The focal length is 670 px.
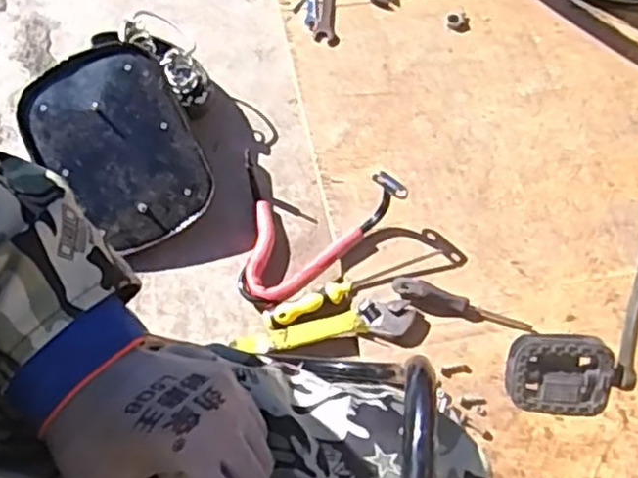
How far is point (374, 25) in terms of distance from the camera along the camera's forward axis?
42.72 inches

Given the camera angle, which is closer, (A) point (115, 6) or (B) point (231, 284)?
(B) point (231, 284)

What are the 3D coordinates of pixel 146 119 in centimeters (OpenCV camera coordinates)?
(-23.2, -16.1, 90.1)

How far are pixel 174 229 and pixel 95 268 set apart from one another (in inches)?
21.72

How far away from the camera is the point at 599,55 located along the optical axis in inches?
42.66

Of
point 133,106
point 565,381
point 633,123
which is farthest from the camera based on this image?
point 633,123

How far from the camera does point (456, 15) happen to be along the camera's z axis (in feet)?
3.576

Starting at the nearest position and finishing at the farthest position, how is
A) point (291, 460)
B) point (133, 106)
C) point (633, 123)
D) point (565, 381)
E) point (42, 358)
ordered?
point (42, 358) → point (291, 460) → point (565, 381) → point (133, 106) → point (633, 123)

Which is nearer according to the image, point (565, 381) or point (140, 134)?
point (565, 381)

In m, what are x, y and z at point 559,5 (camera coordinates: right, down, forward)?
(0.399, -0.389, 1.124)

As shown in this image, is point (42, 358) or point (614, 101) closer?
point (42, 358)

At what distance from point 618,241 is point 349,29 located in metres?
0.516

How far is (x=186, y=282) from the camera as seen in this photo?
2.964ft

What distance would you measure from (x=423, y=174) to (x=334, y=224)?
15.5cm

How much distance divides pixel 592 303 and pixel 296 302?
0.391m

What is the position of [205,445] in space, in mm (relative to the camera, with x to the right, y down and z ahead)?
(-53, 97, 317)

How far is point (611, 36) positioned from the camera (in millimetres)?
1106

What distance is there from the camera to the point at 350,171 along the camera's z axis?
3.179 feet

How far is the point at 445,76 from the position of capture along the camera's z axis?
1.045 metres

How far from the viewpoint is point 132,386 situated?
33.2cm

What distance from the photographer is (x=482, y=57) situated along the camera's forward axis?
1.065 m

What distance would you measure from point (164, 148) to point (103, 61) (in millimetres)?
142

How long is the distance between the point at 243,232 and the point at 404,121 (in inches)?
11.69
